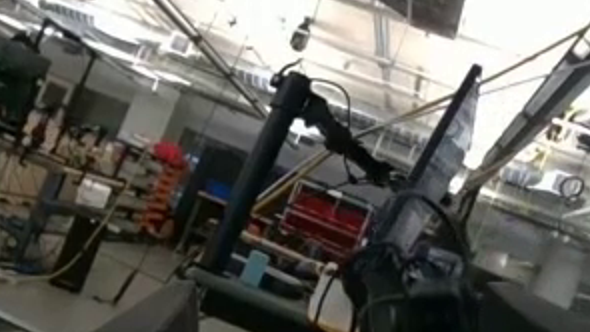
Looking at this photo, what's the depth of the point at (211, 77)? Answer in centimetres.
About 514.5 cm.
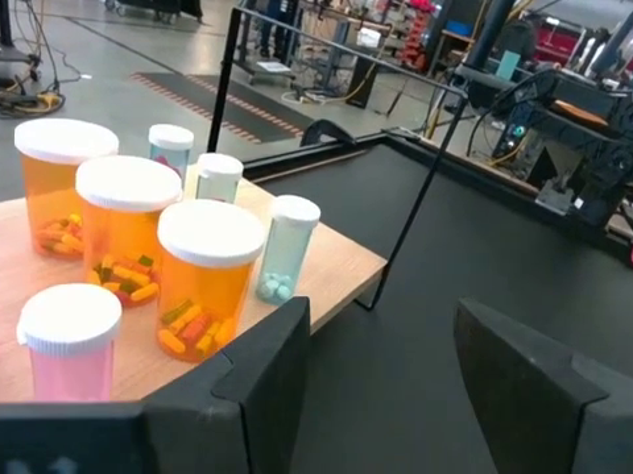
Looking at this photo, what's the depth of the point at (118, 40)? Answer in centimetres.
About 352.3 cm.
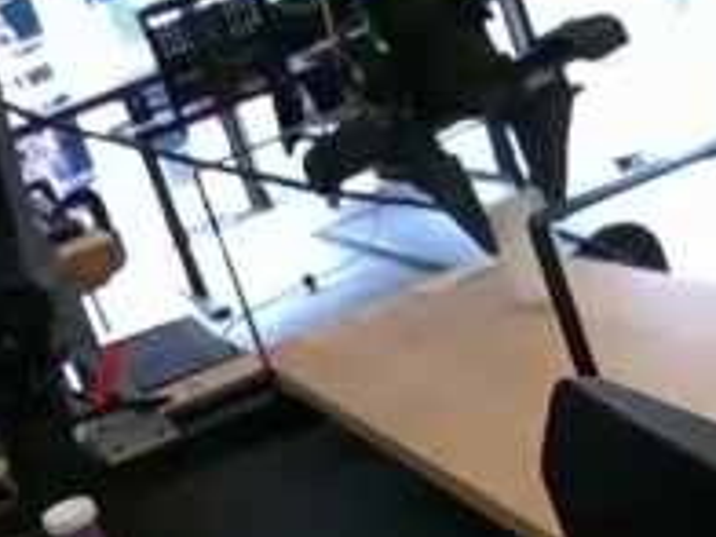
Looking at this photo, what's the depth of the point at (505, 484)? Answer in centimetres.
About 52.0 cm.
